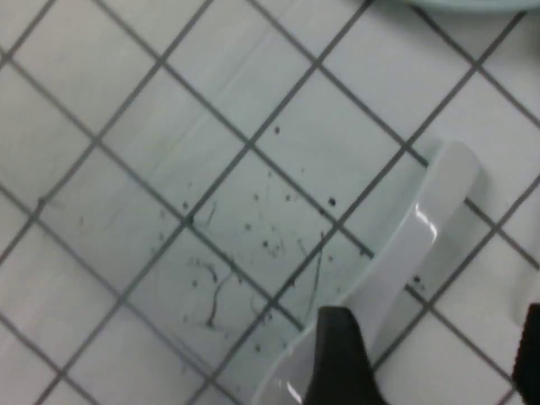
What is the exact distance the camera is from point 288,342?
210 mm

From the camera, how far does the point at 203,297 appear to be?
20.9 cm

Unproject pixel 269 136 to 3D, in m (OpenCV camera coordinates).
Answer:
(0.000, -0.027, 0.208)

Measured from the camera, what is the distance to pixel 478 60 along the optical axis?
0.678 ft

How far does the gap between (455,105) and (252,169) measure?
0.085 meters

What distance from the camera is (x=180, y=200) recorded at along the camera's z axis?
208 mm

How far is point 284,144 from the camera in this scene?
0.682 ft

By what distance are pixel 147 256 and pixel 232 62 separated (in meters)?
0.086

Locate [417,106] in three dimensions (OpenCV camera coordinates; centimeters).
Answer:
(5.9, -3.8, 20.7)

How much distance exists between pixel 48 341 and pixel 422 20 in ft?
0.657

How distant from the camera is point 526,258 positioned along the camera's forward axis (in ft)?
0.685

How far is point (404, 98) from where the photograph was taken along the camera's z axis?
0.680ft

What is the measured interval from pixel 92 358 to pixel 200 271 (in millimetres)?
58

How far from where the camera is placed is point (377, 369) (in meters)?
0.210

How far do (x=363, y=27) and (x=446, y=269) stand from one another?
103mm

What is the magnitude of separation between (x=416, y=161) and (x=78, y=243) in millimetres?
142

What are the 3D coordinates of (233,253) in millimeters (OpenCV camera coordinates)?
(-15, 21, 209)

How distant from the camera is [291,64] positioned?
207mm
